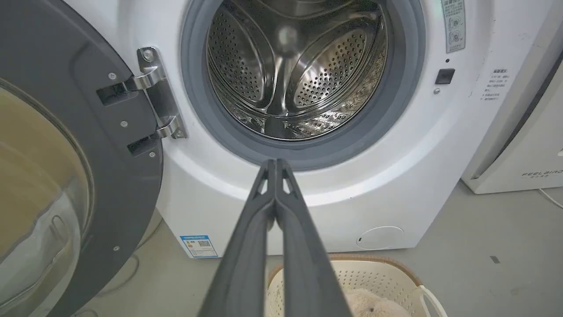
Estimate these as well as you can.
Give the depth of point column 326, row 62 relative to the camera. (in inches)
25.2 in
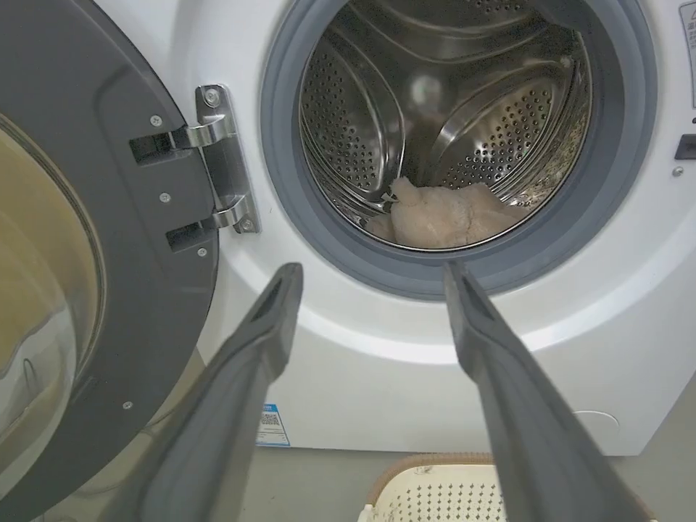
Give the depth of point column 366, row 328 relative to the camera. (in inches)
17.0 in
